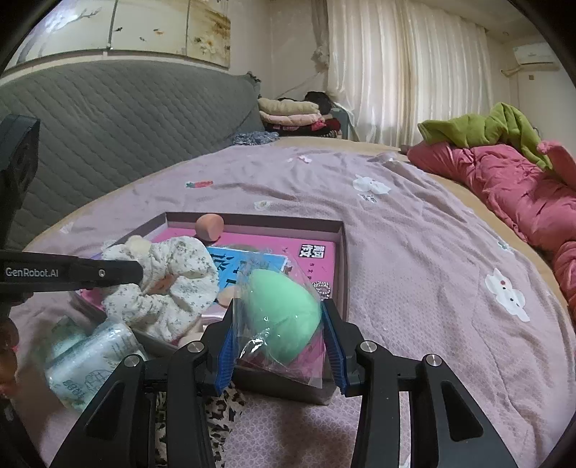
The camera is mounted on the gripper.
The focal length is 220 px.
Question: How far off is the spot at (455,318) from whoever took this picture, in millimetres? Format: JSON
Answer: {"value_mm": 163}

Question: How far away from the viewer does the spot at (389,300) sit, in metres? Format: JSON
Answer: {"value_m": 0.195}

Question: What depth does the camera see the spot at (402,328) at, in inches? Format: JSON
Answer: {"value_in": 6.5}

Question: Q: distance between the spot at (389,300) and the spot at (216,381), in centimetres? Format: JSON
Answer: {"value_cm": 18.1}

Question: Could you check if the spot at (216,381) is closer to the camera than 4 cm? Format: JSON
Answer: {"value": false}

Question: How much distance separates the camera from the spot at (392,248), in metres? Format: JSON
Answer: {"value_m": 0.270}

